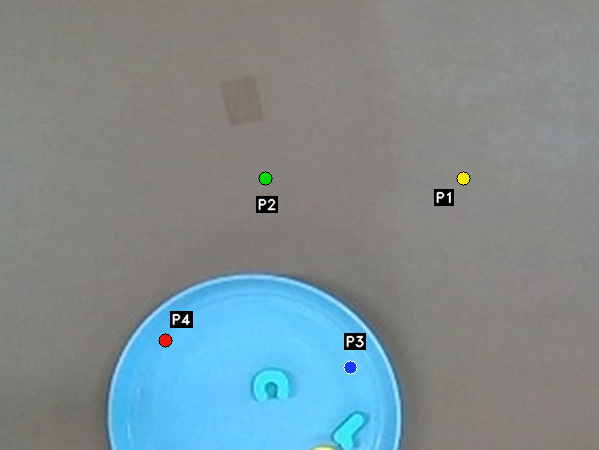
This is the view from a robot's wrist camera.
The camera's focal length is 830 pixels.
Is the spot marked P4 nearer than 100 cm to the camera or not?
Yes.
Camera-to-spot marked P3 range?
56.4 cm.
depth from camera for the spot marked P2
57.2 cm.
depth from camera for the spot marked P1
56.7 cm.
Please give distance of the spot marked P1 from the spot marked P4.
23.2 cm.
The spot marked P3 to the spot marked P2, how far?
14.2 cm.
